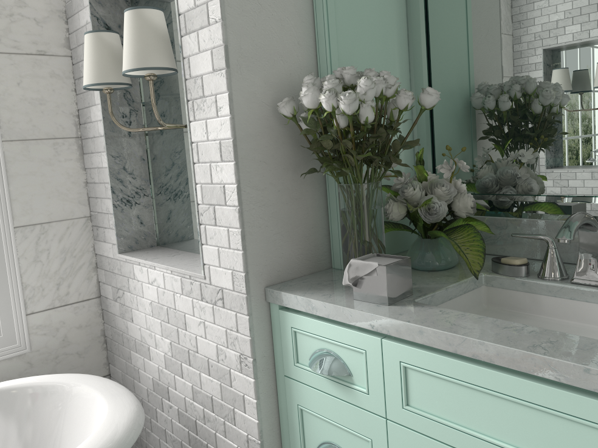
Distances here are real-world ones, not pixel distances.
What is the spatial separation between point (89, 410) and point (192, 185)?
0.89 m

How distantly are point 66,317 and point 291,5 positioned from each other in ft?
5.62

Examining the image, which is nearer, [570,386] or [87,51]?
[570,386]

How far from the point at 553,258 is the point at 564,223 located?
0.21m

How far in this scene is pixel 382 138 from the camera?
4.93ft

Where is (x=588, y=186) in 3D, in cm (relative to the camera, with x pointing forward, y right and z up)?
(160, 86, 11)

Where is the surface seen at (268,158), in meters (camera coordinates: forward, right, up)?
(1.65, -0.09, 0.20)

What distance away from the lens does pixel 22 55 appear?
227cm

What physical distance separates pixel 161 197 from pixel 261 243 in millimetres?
862

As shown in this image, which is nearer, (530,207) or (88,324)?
(530,207)

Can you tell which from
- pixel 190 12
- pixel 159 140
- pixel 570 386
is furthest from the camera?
pixel 159 140

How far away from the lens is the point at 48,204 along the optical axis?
2.38m

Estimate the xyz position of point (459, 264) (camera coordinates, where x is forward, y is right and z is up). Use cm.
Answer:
(176, 52, -13)

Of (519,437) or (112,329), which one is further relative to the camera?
(112,329)

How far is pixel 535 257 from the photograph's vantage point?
68.7 inches

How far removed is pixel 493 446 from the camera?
1149 millimetres

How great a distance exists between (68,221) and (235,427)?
1254 mm

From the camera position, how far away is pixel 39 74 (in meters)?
2.32

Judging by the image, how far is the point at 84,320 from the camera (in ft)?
8.27

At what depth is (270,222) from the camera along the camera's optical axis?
5.49 ft

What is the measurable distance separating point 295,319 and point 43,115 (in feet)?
5.04

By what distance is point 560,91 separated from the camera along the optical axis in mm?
1613

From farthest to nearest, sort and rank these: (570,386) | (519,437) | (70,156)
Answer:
(70,156) > (519,437) > (570,386)
